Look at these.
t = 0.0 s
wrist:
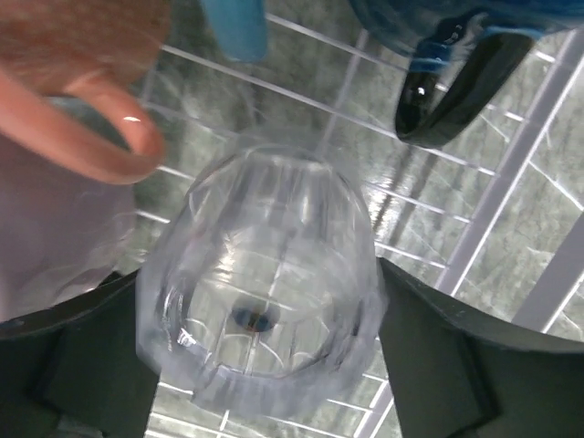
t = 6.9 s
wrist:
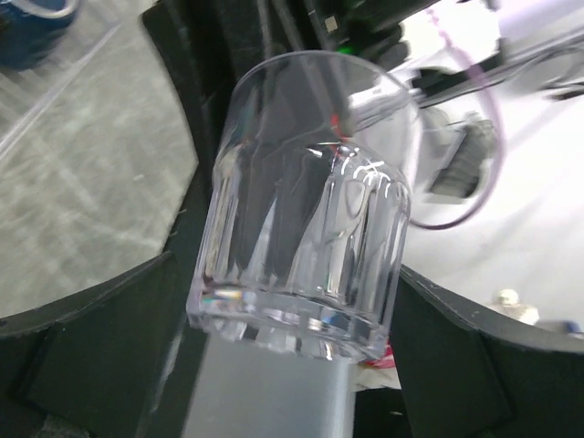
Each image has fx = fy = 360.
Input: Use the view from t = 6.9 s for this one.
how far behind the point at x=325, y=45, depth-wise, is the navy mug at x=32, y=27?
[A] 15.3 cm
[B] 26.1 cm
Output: A
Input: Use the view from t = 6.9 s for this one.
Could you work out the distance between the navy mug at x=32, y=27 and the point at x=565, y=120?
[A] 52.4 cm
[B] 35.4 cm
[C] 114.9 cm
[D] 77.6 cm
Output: C
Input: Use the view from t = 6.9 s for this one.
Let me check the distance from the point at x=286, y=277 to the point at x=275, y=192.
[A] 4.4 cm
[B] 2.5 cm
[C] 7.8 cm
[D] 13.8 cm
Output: B
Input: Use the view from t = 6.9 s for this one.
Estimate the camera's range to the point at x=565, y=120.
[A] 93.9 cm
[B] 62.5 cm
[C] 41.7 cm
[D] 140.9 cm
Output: A
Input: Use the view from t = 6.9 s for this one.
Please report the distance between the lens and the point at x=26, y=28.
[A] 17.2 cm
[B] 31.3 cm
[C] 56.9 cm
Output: B
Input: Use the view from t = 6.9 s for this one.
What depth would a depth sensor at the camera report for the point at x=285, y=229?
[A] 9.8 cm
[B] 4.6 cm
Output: A
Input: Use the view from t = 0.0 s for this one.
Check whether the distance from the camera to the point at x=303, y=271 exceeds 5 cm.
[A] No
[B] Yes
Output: B
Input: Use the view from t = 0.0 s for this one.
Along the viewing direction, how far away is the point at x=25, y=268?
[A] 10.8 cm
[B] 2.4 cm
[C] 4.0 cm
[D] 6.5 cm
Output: A
